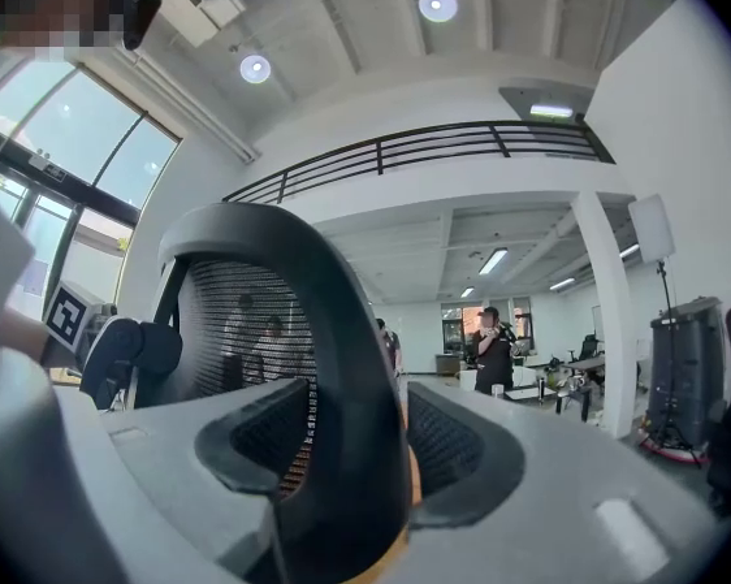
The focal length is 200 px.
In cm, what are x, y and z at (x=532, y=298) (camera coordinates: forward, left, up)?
(534.9, -547.0, -25.3)

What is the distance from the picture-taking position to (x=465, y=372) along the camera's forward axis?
3885mm

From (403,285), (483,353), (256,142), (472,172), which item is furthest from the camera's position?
(403,285)

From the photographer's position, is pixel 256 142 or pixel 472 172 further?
pixel 256 142

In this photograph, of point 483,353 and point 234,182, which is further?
point 234,182

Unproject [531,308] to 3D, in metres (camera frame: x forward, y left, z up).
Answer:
(5.322, -5.387, -0.587)

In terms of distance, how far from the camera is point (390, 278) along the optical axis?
4561 mm

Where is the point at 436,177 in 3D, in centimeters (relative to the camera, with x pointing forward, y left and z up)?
(168.0, -69.6, 110.5)

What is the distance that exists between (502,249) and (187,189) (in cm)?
512.0

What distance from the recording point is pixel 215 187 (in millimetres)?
2846

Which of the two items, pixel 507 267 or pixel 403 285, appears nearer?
pixel 507 267

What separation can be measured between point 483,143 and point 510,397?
8.731 feet

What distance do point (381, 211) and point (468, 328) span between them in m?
5.630

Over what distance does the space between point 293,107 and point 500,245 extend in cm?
481.6

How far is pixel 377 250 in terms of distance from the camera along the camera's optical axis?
3.157 meters

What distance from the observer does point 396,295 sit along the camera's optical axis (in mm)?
5964

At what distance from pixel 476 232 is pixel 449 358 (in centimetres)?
464.2

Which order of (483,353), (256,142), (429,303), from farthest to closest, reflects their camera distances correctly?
(429,303) > (256,142) > (483,353)

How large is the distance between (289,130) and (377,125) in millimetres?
1850

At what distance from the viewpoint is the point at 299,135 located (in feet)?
9.164

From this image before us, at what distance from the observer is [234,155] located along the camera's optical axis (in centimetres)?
312.7

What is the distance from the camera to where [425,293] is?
219.00 inches

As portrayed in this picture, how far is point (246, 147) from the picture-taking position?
117.56 inches
